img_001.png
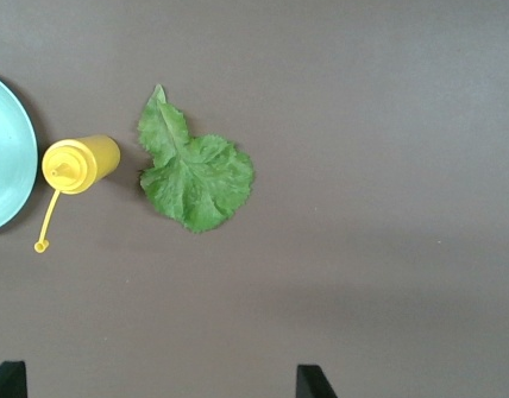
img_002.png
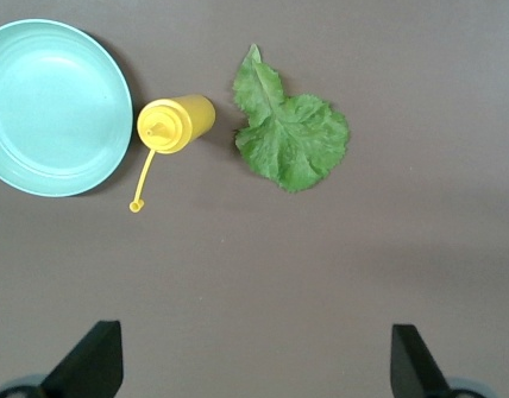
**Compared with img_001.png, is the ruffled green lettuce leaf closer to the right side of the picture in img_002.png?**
yes

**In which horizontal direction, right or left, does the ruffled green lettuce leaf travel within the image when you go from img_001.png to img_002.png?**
right

